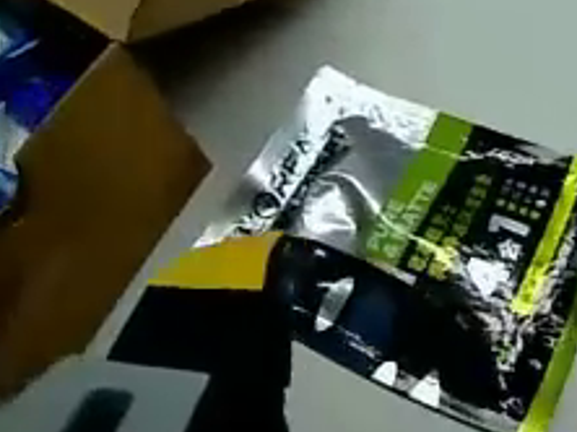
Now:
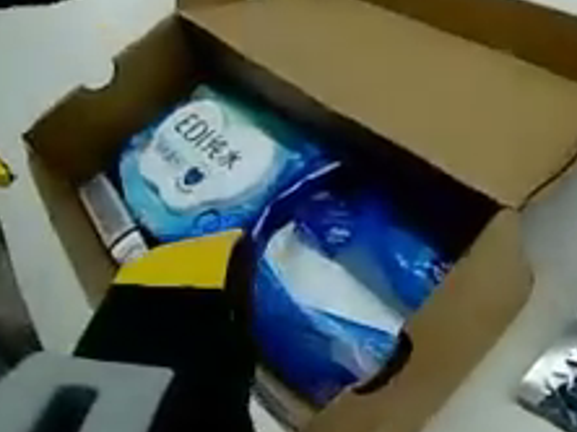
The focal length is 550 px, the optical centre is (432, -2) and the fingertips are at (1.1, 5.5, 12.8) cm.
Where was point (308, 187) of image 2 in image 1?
[13, 66]
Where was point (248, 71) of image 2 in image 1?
out of view
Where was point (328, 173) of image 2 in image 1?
[29, 50]
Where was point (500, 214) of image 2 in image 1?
[109, 49]
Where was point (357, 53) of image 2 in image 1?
out of view
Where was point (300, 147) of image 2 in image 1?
[14, 33]
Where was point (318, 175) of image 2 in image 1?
[19, 53]
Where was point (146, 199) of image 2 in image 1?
out of view
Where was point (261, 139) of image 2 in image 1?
out of view
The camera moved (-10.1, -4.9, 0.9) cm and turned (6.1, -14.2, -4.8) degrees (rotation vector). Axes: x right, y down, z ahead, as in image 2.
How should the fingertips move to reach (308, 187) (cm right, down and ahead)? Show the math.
Match in image 1: (13, 66)
Lens distortion: too large to triangulate
Depth by eye ~ 26.5 cm
Right of the camera ~ -6.4 cm
Down from the camera ~ 9.7 cm
Offset = (right, down, depth) - fingertips = (-6.4, 9.7, 26.5) - (1.1, 5.5, 12.8) = (-7.5, 4.2, 13.7) cm
Between the fingers? no
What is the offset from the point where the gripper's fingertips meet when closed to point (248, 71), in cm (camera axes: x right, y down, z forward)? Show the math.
Match in image 1: out of view, so can't triangulate
Depth by eye ~ 31.8 cm
Right of the camera ~ -11.2 cm
Down from the camera ~ 4.4 cm
Offset = (right, down, depth) - fingertips = (-11.2, 4.4, 31.8) - (1.1, 5.5, 12.8) = (-12.3, -1.1, 19.0) cm
Between the fingers? no
